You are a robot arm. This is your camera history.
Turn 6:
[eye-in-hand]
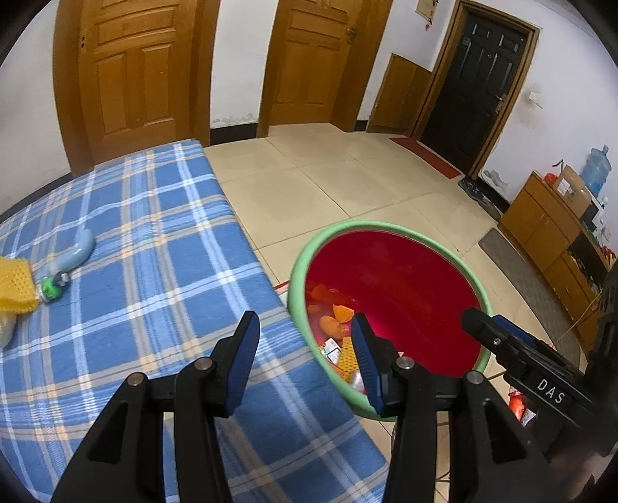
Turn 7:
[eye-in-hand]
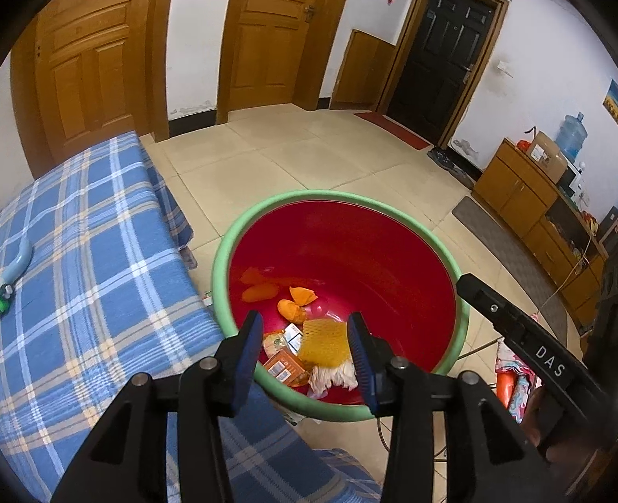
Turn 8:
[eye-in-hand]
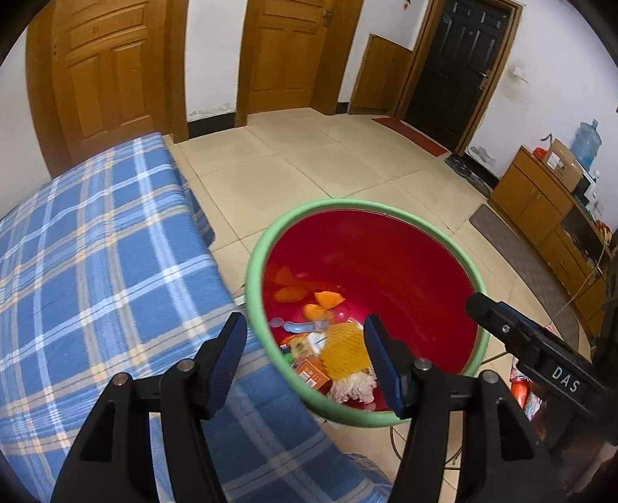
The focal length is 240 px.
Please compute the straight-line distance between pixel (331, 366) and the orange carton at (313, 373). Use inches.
1.2 inches.
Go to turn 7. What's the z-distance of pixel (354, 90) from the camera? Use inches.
80.0 inches.
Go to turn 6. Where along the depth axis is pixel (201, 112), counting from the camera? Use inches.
47.3 inches.
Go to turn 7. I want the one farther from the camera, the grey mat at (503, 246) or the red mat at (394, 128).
The red mat.
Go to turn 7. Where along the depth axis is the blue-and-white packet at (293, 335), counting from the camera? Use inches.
15.2 inches.
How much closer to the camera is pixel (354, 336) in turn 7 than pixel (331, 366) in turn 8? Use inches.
8.4 inches.
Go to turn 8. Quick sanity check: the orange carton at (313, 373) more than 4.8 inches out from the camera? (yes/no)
Yes.
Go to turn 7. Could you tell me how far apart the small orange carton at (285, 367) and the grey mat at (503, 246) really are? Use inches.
67.1 inches.
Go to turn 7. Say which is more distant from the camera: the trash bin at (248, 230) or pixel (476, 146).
Pixel (476, 146).
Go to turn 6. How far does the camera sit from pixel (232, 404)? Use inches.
2.6 inches.
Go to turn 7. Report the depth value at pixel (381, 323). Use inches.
13.6 inches.
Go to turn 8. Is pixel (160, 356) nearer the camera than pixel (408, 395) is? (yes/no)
No.
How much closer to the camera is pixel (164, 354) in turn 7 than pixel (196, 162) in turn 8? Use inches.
41.3 inches.
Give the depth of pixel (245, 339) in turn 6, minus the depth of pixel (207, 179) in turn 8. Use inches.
-39.1 inches.
